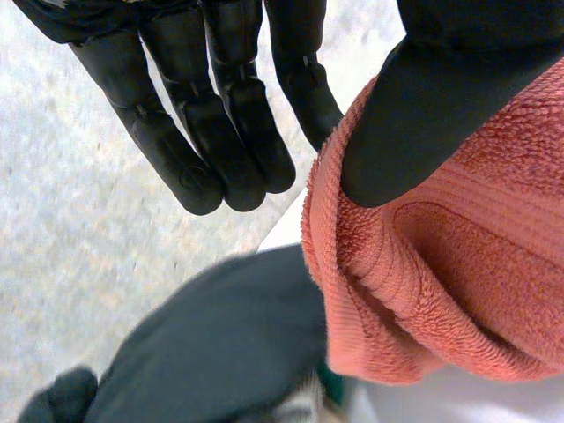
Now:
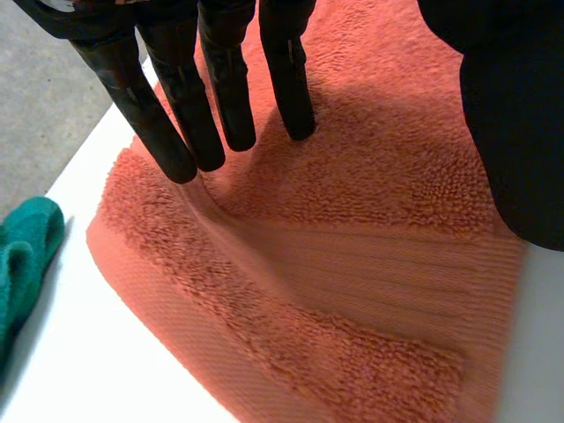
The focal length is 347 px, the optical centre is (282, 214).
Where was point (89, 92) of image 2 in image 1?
[254, 223]
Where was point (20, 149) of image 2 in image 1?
[197, 271]
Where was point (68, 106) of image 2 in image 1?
[237, 234]
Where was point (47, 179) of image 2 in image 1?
hidden
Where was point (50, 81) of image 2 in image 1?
[228, 215]
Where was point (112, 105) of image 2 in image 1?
[270, 232]
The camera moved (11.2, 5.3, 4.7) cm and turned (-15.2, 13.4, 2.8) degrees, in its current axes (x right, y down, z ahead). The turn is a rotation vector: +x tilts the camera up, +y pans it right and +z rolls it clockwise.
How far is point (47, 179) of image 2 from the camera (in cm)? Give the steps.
Match in image 1: hidden, so can't triangulate
Estimated depth ≈ 55.9 cm
